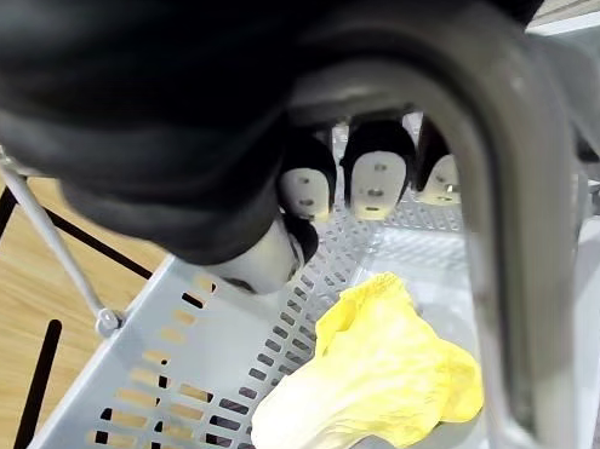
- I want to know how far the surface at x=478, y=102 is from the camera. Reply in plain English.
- Looking through the camera, the surface at x=478, y=102 is about 47 mm away.
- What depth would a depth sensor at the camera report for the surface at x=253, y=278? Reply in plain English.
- The camera is separated from the surface at x=253, y=278 by 98 mm.
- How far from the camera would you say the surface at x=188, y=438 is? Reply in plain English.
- The distance from the camera to the surface at x=188, y=438 is 259 mm.
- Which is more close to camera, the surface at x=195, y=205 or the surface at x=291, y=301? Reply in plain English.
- Comparing the surface at x=195, y=205 with the surface at x=291, y=301, the nearer to the camera is the surface at x=195, y=205.
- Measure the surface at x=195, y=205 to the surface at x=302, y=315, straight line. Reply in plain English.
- The distance of the surface at x=195, y=205 from the surface at x=302, y=315 is about 275 mm.
